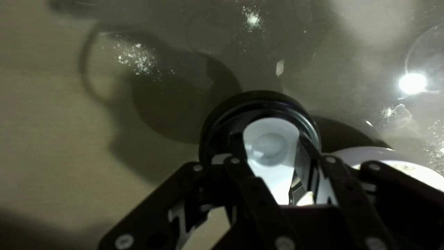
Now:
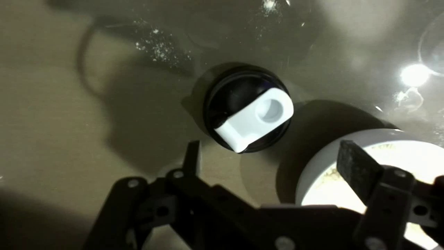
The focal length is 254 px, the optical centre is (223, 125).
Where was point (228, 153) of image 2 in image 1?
hidden
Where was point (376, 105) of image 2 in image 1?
[365, 121]
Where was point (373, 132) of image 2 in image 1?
[361, 150]
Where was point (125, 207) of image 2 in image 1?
on the gripper
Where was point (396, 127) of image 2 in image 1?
[385, 145]
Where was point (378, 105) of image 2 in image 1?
[366, 121]
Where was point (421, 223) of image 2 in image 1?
on the gripper
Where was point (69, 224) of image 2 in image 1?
[52, 237]
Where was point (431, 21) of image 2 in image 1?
[419, 38]
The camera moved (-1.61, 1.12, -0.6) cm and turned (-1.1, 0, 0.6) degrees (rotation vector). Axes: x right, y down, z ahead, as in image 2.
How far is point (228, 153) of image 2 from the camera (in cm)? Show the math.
Same point in image 1: hidden, so can't triangulate
Depth ≈ 30.7 cm
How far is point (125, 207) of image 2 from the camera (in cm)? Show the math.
Same point in image 1: it moves with the camera, so can't triangulate
Depth ≈ 9.4 cm
